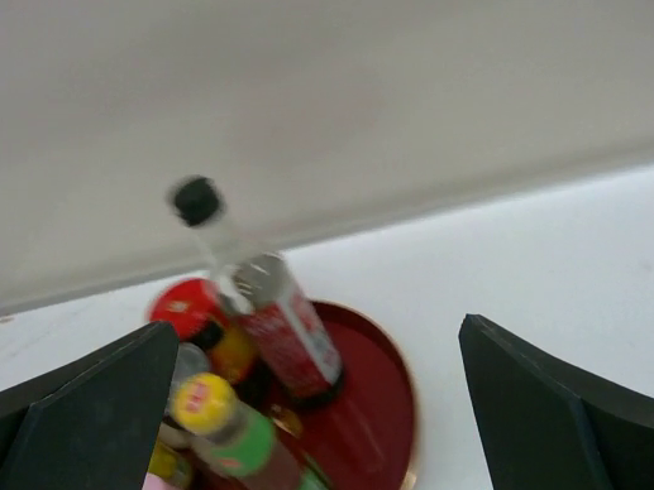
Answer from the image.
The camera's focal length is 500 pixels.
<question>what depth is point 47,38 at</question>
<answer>50.4 centimetres</answer>
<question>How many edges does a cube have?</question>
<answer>Twelve edges</answer>
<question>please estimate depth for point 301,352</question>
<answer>41.5 centimetres</answer>
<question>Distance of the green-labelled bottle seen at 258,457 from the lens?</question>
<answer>30.3 centimetres</answer>
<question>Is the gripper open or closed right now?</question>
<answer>The gripper is open, with a wide gap between its two fingers.</answer>
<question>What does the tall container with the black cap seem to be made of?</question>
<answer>Clear glass or plastic</answer>
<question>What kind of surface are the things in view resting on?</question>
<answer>They are on a round dark red tray on a plain white surface.</answer>
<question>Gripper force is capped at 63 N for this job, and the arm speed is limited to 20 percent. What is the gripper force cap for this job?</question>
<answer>The gripper force is capped at 63 N.</answer>
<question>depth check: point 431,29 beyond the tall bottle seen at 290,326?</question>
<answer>yes</answer>
